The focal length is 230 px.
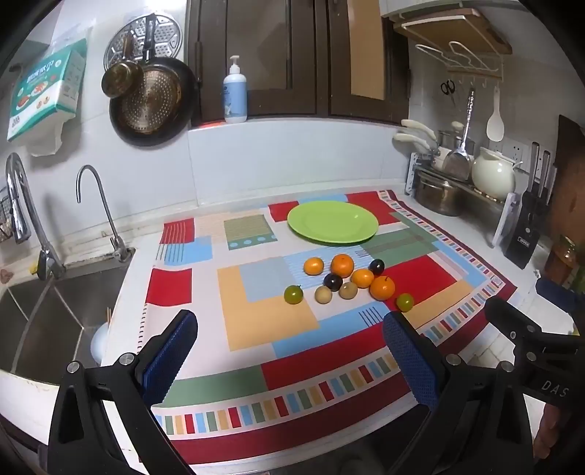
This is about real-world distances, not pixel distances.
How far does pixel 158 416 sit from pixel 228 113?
615 mm

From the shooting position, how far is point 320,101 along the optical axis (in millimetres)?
575

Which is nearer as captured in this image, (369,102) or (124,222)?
(124,222)

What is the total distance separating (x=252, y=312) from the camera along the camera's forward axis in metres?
0.32

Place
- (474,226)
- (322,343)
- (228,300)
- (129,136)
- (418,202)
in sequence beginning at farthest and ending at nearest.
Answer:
(418,202)
(474,226)
(129,136)
(228,300)
(322,343)

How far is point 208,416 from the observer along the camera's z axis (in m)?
0.18

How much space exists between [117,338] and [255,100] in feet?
2.10

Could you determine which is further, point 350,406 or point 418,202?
point 418,202

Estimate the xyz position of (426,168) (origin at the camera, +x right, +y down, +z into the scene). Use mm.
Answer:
(468, -273, 631)

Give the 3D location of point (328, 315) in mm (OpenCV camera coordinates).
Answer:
(57, 99, 315)

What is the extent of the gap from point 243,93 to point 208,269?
43.2 centimetres

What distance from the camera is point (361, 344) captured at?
0.27 metres

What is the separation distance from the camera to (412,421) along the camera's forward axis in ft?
0.56

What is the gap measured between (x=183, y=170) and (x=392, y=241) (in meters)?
0.54

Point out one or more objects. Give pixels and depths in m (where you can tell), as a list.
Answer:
- patchwork cloth (256, 322): 0.307 m
- empty green plate (333, 221): 0.557 m
- steel sink (44, 322)

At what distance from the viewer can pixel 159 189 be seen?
0.51 metres

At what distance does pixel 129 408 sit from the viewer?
1.51 inches

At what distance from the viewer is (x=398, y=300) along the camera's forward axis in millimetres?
311
